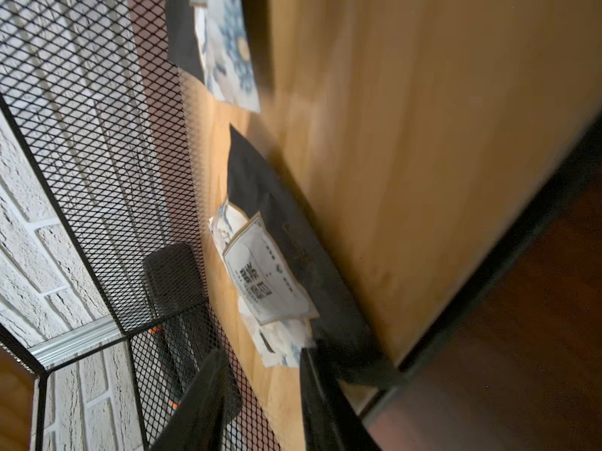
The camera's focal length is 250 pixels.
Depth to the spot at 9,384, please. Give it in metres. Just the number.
0.138

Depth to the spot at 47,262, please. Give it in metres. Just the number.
0.387

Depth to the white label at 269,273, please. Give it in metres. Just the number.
0.092

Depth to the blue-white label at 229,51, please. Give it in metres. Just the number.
0.062

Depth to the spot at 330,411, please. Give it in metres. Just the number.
0.072

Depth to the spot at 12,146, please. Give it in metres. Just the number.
0.280

